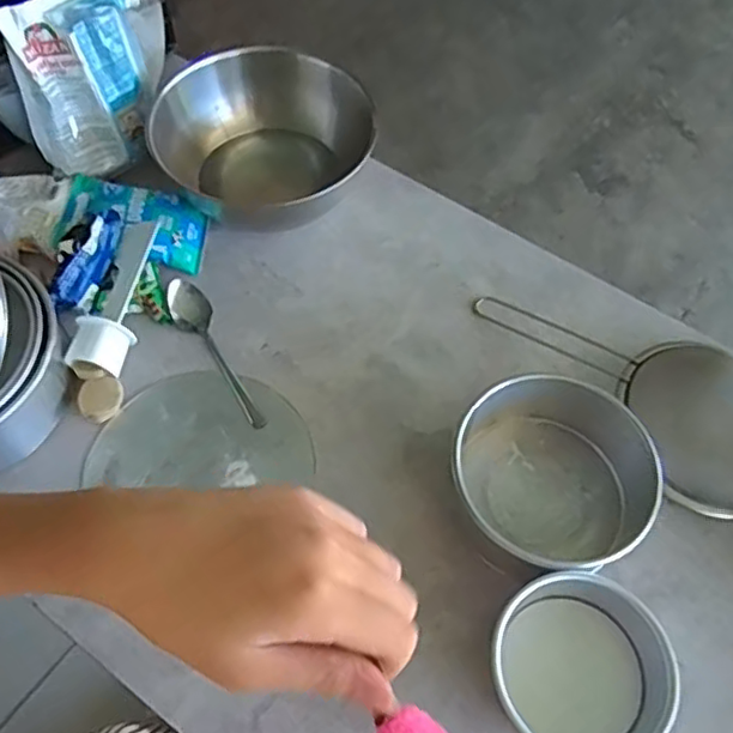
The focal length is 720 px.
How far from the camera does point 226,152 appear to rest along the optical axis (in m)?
0.846

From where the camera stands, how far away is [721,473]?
65.7cm

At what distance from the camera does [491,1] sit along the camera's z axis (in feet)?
7.209

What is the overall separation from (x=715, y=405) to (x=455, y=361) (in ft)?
0.820

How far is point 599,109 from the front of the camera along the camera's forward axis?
6.338 feet

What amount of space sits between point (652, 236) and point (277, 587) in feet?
5.507

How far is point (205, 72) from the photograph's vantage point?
0.804 meters

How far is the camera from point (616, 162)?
1830mm

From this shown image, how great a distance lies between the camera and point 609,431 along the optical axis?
62.5cm

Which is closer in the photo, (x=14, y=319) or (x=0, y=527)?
(x=0, y=527)

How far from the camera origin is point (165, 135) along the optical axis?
79.3cm

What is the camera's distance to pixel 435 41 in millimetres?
2140

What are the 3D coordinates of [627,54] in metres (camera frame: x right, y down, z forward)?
(0.752, -0.901, 2.071)

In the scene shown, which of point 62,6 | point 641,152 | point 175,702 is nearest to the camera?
point 175,702

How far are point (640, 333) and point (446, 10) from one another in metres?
1.790

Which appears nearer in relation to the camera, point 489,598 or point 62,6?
point 489,598

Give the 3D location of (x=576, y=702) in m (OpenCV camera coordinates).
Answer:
(0.169, 0.270, 0.576)

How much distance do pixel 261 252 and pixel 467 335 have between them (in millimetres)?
243

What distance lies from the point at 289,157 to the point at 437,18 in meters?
1.621

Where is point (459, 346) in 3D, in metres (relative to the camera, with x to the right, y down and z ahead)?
(0.096, -0.021, 0.744)

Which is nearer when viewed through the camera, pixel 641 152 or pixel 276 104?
pixel 276 104

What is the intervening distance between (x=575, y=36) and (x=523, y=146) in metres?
0.489

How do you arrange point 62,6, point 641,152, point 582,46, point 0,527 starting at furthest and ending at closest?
point 582,46
point 641,152
point 62,6
point 0,527
